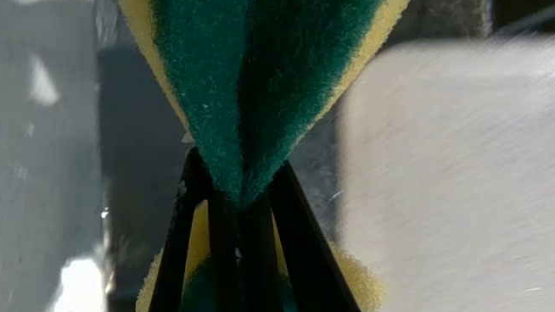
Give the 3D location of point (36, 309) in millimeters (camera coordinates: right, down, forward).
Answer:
(-126, 80, 270)

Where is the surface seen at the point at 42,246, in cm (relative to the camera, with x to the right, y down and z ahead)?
(-12.4, 4.7, 27.4)

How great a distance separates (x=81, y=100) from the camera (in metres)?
0.290

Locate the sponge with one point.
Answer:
[254,36]

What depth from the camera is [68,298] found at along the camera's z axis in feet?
0.910

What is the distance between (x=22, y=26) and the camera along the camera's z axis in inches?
11.04

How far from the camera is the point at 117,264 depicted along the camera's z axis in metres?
0.292

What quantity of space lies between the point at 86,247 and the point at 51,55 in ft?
0.346

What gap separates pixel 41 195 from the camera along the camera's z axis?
27.6cm

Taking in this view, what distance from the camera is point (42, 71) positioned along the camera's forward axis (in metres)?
0.282

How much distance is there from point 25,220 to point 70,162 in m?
0.039

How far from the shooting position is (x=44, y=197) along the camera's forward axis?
27.6 centimetres

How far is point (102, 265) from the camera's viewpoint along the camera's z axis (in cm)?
28.7

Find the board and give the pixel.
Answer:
(532, 248)

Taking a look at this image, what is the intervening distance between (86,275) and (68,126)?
81 mm
